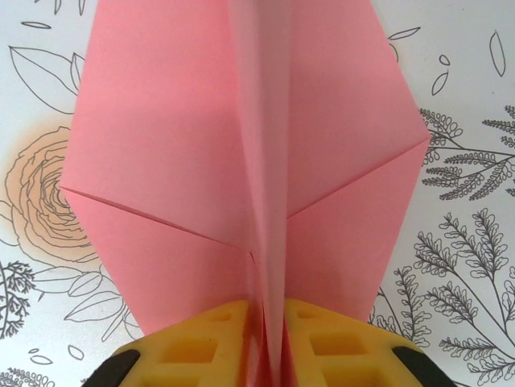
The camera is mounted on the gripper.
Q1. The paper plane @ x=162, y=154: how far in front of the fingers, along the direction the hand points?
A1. Roughly 0.015 metres.

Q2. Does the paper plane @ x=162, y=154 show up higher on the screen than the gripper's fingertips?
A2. Yes.

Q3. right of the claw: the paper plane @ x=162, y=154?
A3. No.

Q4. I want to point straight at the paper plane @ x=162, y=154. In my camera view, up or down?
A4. Up.

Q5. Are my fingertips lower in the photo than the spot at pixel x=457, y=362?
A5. No.

